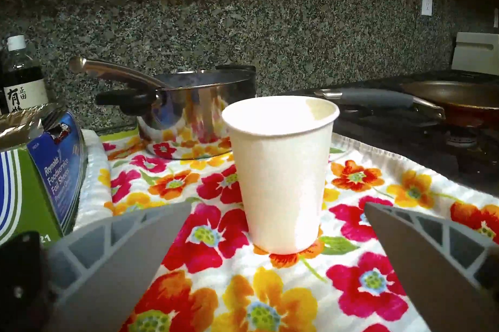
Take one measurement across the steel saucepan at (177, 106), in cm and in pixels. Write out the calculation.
True size: about 11.9 cm
Opposite edges: (174, 73), (182, 158)
Size in the image = sqrt((182 - 174)^2 + (158 - 73)^2) = 85 px
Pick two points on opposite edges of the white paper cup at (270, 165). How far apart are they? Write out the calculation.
True size: about 12.3 cm
Opposite edges: (257, 245), (283, 96)
Size in the image = sqrt((283 - 257)^2 + (245 - 96)^2) = 151 px
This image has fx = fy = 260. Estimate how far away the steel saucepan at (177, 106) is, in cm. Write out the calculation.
Depth = focal length * true size / size in the image = 260 * 11.9 / 85 = 36.4 cm
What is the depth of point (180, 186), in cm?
29.4
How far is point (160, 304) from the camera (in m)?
0.155
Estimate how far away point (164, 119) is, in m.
0.341
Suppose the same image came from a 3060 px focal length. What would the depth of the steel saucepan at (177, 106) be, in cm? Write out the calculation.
Depth = focal length * true size / size in the image = 3060 * 11.9 / 85 = 428.4 cm
